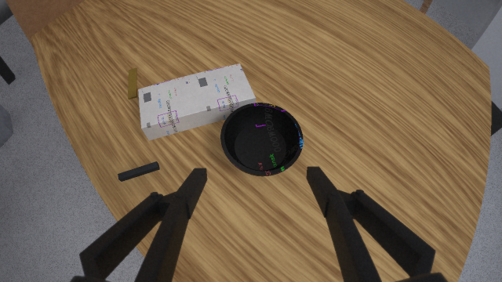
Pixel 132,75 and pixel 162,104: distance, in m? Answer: 0.133 m
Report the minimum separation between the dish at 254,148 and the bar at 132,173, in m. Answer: 0.092 m
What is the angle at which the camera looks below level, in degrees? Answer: 61°
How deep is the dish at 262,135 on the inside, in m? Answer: 0.029 m
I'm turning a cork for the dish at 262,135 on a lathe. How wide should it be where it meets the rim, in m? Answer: 0.098 m
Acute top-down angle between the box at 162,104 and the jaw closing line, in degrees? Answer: 19°
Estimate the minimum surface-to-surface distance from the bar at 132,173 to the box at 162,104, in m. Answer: 0.041 m
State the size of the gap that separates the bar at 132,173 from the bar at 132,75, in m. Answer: 0.135 m
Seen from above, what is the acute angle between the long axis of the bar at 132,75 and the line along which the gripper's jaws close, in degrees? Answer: 73°
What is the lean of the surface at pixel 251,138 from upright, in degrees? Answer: 90°
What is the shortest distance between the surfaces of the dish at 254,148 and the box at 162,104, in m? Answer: 0.005 m
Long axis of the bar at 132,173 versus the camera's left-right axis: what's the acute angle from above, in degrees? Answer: 21°
